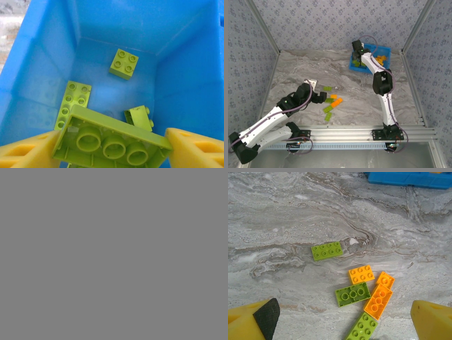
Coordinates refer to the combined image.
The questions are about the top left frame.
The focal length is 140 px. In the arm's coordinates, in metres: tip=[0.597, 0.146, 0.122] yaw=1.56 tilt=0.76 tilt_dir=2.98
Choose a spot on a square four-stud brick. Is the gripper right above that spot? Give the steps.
Square four-stud brick: at (123, 63)
Going straight down, the gripper lands at: (114, 135)
Offset right in the image ≈ 0.024 m
Offset up in the image ≈ 0.088 m
Image right, in the arm's axes = (cos(yaw), sin(yaw)) = (cos(1.56), sin(1.56)) = (0.011, 1.000)
Image up, in the arm's axes = (-sin(yaw), cos(yaw)) = (-1.000, 0.011)
Move = offset right × image right + offset up × image up = 0.024 × (0.011, 1.000) + 0.088 × (-1.000, 0.011) = (-0.088, 0.025) m
New position = tip + move = (0.597, 0.146) + (-0.088, 0.025) = (0.509, 0.171) m
Distance to move = √((-0.088)² + 0.025²) = 0.091 m
Lined up (within 0.02 m)? 0.091 ≥ 0.02, so no
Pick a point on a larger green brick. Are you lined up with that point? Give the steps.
Larger green brick: at (112, 140)
Going straight down, the gripper lands at: (114, 135)
Offset right in the image ≈ -0.003 m
Offset up in the image ≈ -0.002 m
Image right, in the arm's axes = (cos(yaw), sin(yaw)) = (cos(1.56), sin(1.56)) = (0.011, 1.000)
Image up, in the arm's axes = (-sin(yaw), cos(yaw)) = (-1.000, 0.011)
Move = offset right × image right + offset up × image up = -0.003 × (0.011, 1.000) + (-0.002) × (-1.000, 0.011) = (0.002, -0.003) m
New position = tip + move = (0.597, 0.146) + (0.002, -0.003) = (0.599, 0.143) m
Distance to move = √(0.002² + (-0.003)²) = 0.004 m
Lined up (within 0.02 m)? 0.004 < 0.02, so yes
